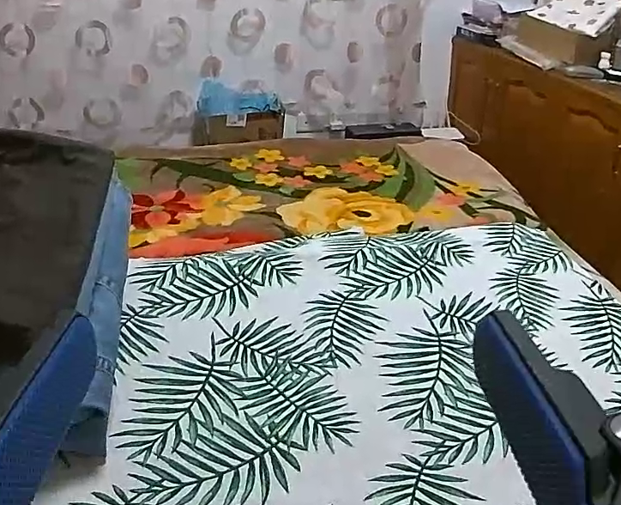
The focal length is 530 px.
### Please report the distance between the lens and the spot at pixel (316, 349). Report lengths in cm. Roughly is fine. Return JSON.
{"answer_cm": 44}

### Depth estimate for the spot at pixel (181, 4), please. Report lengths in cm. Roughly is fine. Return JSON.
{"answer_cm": 181}

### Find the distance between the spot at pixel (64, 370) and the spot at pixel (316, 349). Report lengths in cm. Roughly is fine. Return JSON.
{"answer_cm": 35}

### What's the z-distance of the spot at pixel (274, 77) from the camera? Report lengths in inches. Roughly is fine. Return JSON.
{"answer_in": 80}

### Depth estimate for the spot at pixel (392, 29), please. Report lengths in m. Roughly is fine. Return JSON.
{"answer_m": 2.04}

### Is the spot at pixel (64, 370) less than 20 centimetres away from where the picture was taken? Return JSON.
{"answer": true}

